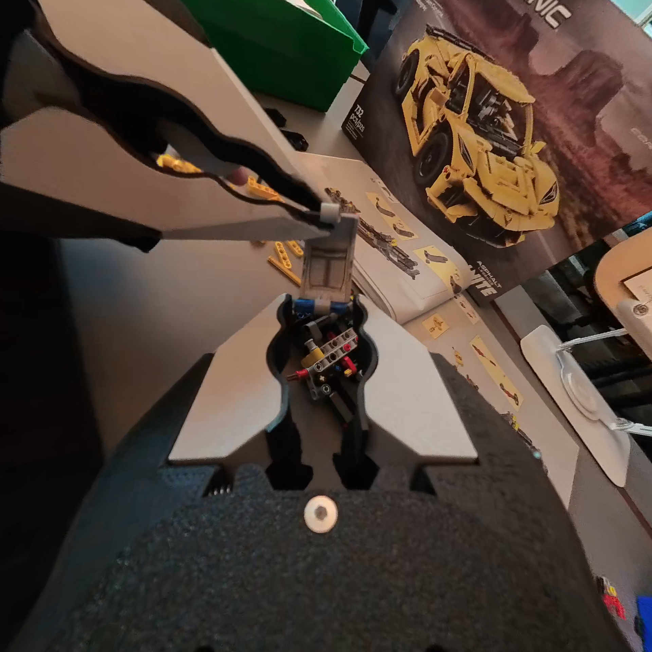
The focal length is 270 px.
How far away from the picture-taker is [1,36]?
0.256 ft

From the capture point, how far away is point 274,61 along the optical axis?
1.182ft

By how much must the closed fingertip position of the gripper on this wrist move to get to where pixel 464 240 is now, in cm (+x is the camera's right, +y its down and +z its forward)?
(20.3, -11.0, 24.8)

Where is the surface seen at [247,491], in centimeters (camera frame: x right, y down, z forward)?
(-1.6, 3.4, 5.6)

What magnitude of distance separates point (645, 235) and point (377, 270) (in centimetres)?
31.3

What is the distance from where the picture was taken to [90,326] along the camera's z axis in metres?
0.160

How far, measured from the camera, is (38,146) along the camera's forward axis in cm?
7.8

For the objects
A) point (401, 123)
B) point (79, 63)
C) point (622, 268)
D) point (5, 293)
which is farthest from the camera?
point (401, 123)

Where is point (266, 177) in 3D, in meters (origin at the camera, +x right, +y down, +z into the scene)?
(-0.023, -0.059, 0.108)

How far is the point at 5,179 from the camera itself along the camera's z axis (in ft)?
0.253

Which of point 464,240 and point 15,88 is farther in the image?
point 464,240

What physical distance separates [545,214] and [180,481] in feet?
1.437

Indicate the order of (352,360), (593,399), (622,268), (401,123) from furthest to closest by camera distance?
(593,399), (401,123), (622,268), (352,360)

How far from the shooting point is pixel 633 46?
0.838 ft

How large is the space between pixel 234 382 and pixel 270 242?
0.691ft

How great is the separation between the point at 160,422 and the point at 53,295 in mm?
131

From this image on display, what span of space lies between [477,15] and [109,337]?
0.499 m

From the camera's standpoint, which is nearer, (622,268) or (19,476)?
(19,476)

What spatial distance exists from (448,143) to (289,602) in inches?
18.69

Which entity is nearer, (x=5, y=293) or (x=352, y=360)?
(x=5, y=293)

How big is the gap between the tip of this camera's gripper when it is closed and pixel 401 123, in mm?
398

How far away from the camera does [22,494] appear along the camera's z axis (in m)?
0.106

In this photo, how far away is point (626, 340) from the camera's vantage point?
176.3 centimetres

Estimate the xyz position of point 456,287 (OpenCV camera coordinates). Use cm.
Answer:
(17.0, -5.0, 35.6)

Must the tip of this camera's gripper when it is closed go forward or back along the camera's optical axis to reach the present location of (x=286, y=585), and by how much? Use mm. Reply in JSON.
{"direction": "back", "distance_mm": 111}

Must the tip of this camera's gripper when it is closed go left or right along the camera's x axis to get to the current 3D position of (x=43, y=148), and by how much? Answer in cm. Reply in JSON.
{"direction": "left", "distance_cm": 8.0}

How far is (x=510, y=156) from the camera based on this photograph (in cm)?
33.6
